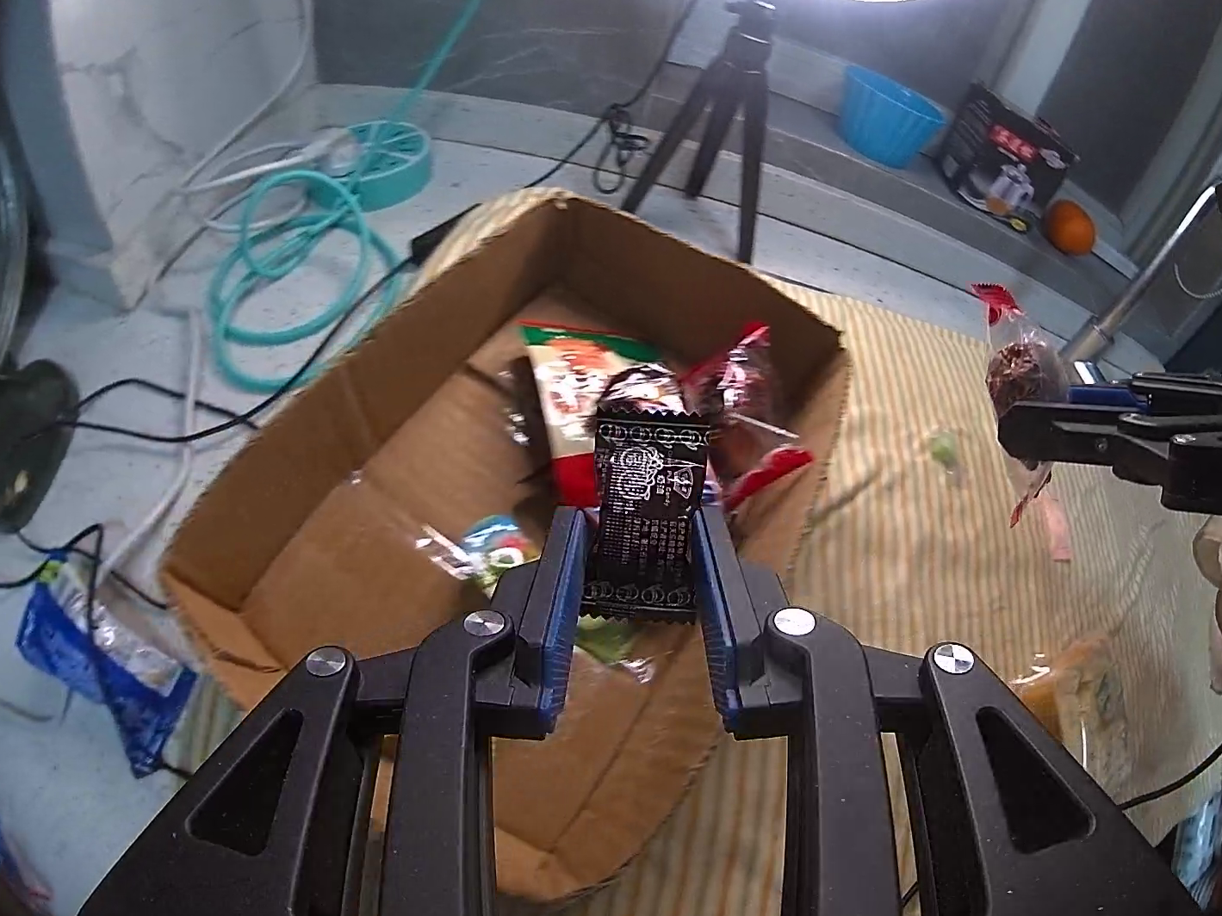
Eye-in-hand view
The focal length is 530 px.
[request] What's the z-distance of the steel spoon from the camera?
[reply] I'd need a view that shows the steel spoon, and this one doesn't.
[request] If I'm looking through this camera, how far away is the striped cloth at (x=908, y=502)?
[reply] Close to 0.265 metres.
[request] At which pixel can you see a blue bowl, and how far away, in metres?
[reply] (x=890, y=114), 0.395 metres
[request] How much distance separates the camera from the teal hose?
[reply] It's roughly 0.325 metres from the lens.
[request] Where in the image can you see a black printed snack packet?
[reply] (x=645, y=510)
